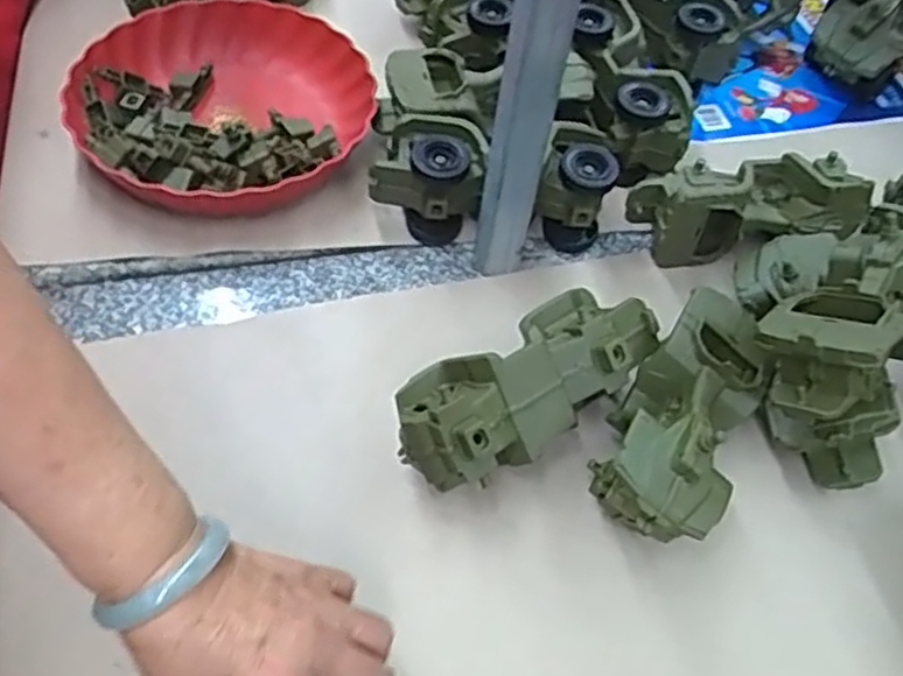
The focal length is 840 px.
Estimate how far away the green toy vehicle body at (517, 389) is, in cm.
55.8
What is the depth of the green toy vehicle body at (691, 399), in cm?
55.3
